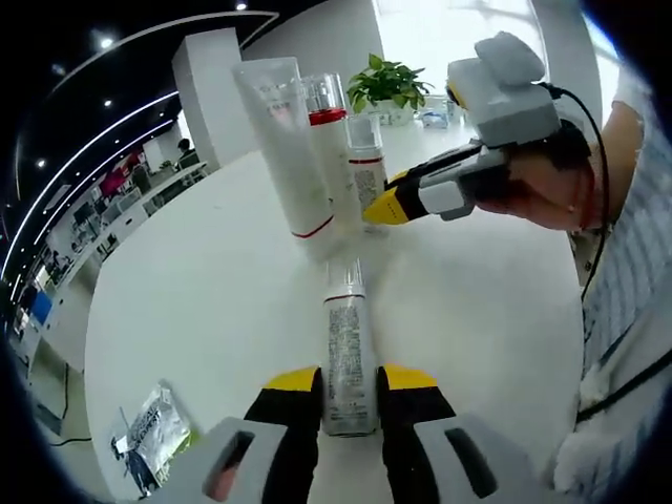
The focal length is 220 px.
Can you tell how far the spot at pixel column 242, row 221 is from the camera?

Approximately 31.0cm.

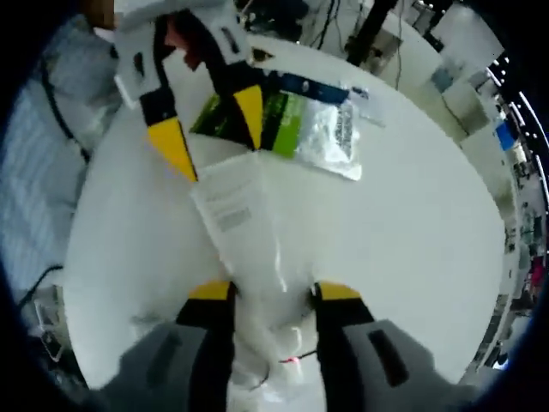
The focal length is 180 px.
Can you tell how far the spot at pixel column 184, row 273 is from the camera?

Approximately 12.1cm.

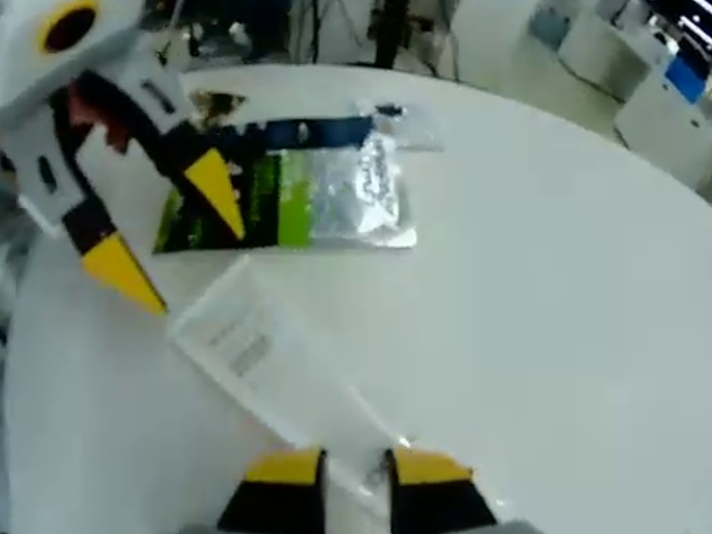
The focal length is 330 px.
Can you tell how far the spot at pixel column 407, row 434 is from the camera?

Approximately 14.6cm.

